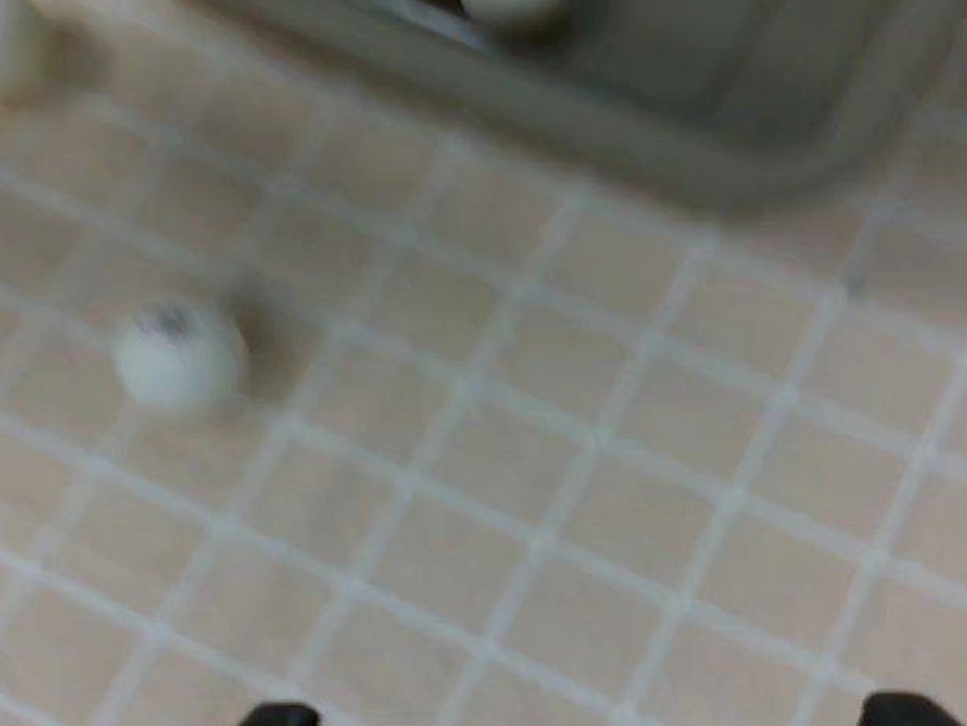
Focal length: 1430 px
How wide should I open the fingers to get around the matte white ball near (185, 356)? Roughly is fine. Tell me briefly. 40 mm or so.
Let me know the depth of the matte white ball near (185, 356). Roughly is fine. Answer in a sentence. Its depth is about 443 mm.
